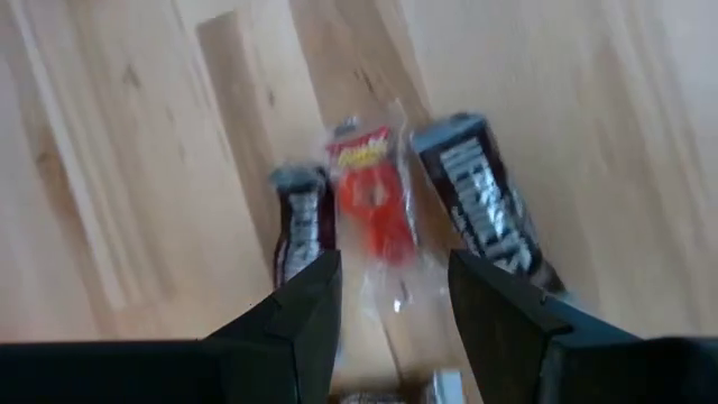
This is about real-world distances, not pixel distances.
Give an estimate of the distance between point column 643, row 227 and point column 386, row 268. No need to be exact. Answer: 100 millimeters.
depth of point column 246, row 91
No need to be exact. Answer: 158 millimeters.
From where this photo was taken, how far away is point column 101, row 178? No need to be exact. Answer: 174 millimeters.
I'd like the distance from the camera to point column 360, row 240. No need to be exact. Answer: 155 millimeters.
